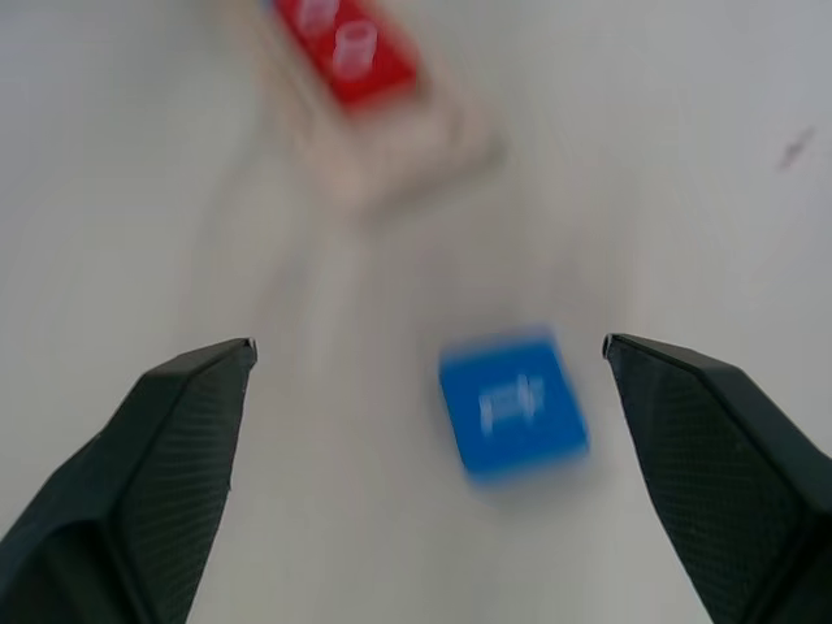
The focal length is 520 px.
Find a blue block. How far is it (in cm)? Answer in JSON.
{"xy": [512, 406], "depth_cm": 13.7}
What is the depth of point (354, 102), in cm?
18.8
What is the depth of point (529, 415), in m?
0.136
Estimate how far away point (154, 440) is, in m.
0.062
